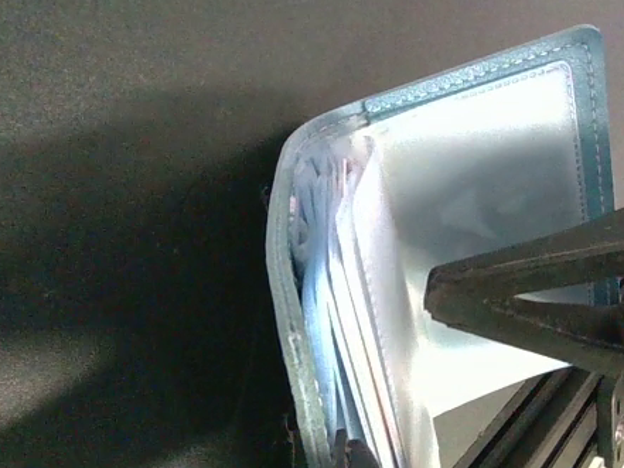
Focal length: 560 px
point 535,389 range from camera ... 0.282 metres
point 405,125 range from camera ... 0.141 metres
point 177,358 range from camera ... 0.116 metres
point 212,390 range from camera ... 0.123 metres
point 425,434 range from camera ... 0.142 metres
